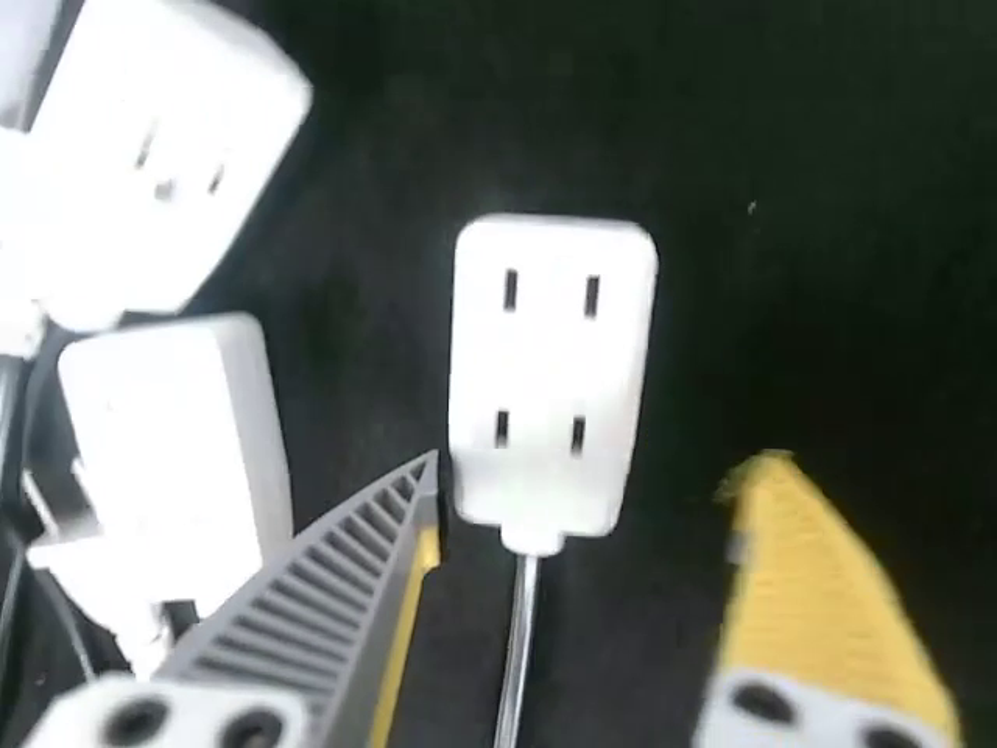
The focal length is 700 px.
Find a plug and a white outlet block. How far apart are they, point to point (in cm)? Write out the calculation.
Plug: at (175, 108), depth: about 12.0 cm
White outlet block: at (552, 292), depth: about 11.9 cm
Gap in the image plane: about 7.1 cm
Depth gap = 12.0 - 11.9 = 0.1 cm
Straight-line distance = sqrt(gap in the image plane^2 + depth gap^2) = sqrt(7.1^2 + 0.1^2) = 7.1 cm
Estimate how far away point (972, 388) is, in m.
0.128
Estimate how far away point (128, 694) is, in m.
0.074
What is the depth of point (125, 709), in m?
0.072
